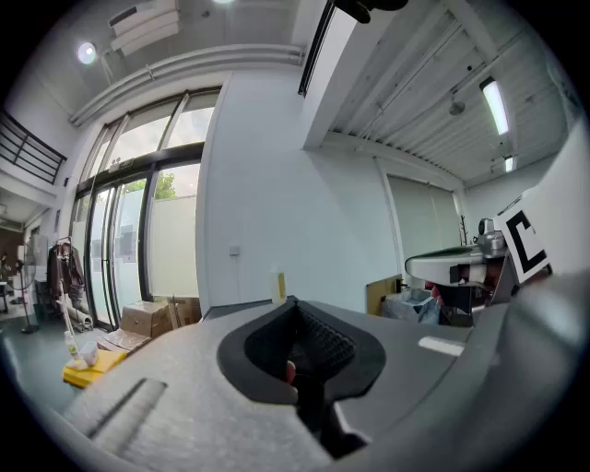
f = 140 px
camera-to-spot at [379, 173] distance ... 1.72 m.
sensor-to-spot at [211, 279] distance ... 1.12 m.
farther object (the spot at [413, 170] | the spot at [239, 154]) ... The spot at [413, 170].
the spot at [309, 142] distance to camera ... 1.42 m.
farther object (the spot at [396, 292] | the spot at [225, 241]) ... The spot at [396, 292].
